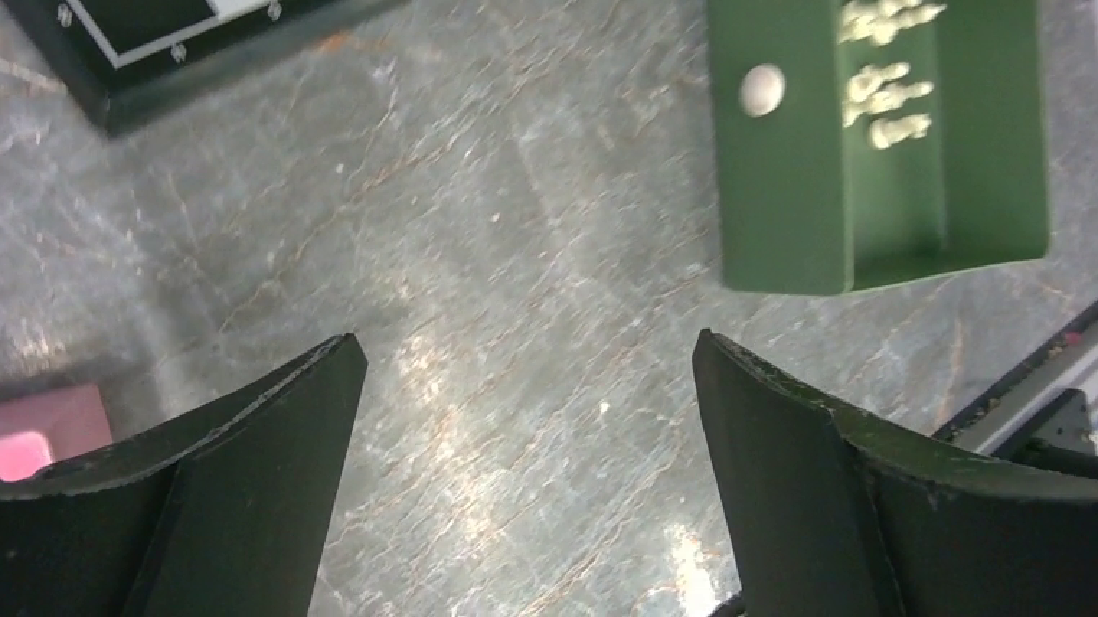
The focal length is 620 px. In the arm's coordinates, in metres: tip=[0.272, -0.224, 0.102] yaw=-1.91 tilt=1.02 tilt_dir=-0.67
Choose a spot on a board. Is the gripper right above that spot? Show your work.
Board: pixel (157, 7)
Where the gripper would land: (410, 334)
Offset right in the picture ~ -0.082 m
Offset up in the picture ~ 0.098 m
Picture right, in the arm's axes = (cos(yaw), sin(yaw)) = (cos(-1.91), sin(-1.91)) = (-0.333, -0.943)
Picture up, in the arm's axes = (-sin(yaw), cos(yaw)) = (0.943, -0.333)
Move = offset right * picture right + offset up * picture up = -0.082 * (-0.333, -0.943) + 0.098 * (0.943, -0.333) = (0.120, 0.045) m
Goal = tip + move = (0.272, -0.224) + (0.120, 0.045) = (0.392, -0.179) m
Distance to move = sqrt(0.120**2 + 0.045**2) = 0.128 m
Lined up (within 0.02 m)? 0.128 >= 0.02, so no
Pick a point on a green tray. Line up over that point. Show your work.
Green tray: pixel (873, 224)
Where the gripper would land: (410, 334)
Offset right in the picture ~ 0.282 m
Offset up in the picture ~ 0.058 m
Picture right, in the arm's axes = (cos(yaw), sin(yaw)) = (cos(-1.91), sin(-1.91)) = (-0.333, -0.943)
Picture up, in the arm's axes = (-sin(yaw), cos(yaw)) = (0.943, -0.333)
Move = offset right * picture right + offset up * picture up = 0.282 * (-0.333, -0.943) + 0.058 * (0.943, -0.333) = (-0.039, -0.285) m
Goal = tip + move = (0.272, -0.224) + (-0.039, -0.285) = (0.233, -0.509) m
Distance to move = sqrt((-0.039)**2 + (-0.285)**2) = 0.288 m
Already lined up (within 0.02 m)? 0.288 >= 0.02, so no
